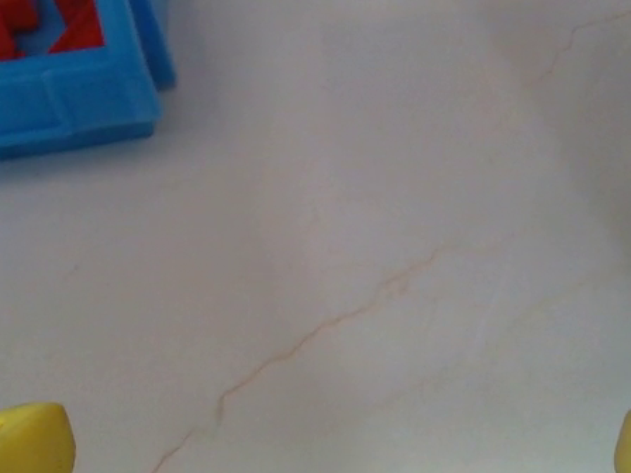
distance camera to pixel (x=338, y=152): 26.7 cm
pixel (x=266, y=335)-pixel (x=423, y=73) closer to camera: pixel (x=266, y=335)
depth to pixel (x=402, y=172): 25.4 cm
